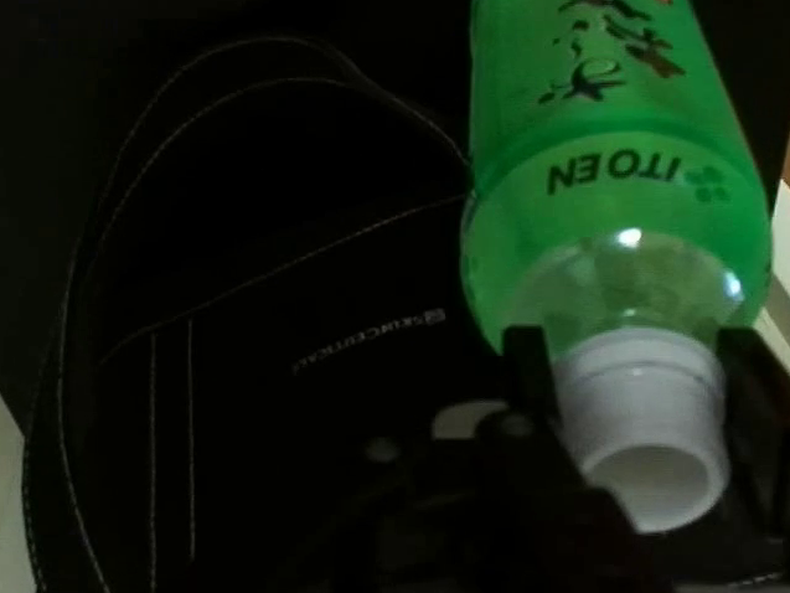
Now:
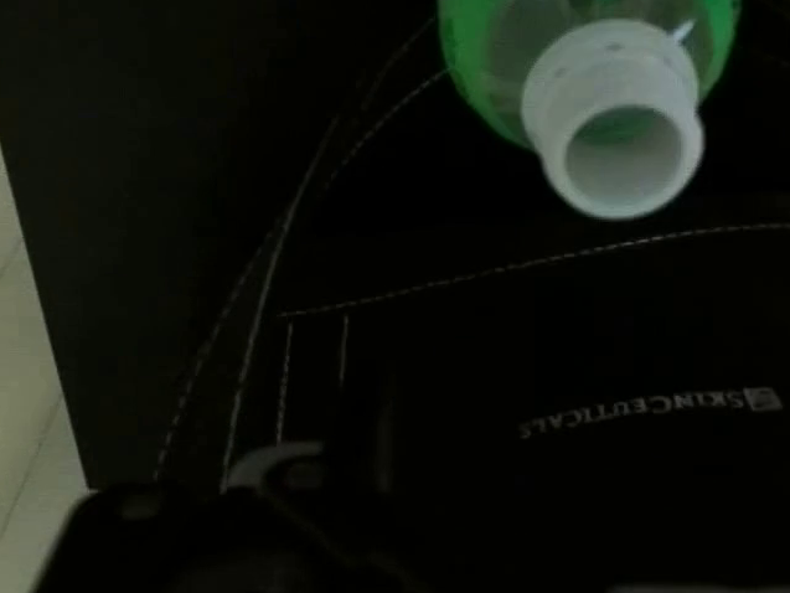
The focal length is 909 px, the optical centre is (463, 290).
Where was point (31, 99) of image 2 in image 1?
out of view
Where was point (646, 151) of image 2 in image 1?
moved
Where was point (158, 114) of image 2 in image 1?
[29, 208]
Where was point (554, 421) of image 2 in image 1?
[308, 360]
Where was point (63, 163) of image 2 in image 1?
out of view
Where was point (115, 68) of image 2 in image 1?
out of view
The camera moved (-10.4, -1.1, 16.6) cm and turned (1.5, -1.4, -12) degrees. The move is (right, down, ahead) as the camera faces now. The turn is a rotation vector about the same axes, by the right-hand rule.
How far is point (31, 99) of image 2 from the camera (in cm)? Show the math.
Same point in image 1: out of view, so can't triangulate
Estimated depth ~ 40.3 cm
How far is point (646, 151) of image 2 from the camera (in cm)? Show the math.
Same point in image 1: it moved, so can't triangulate
Estimated depth ~ 15.3 cm
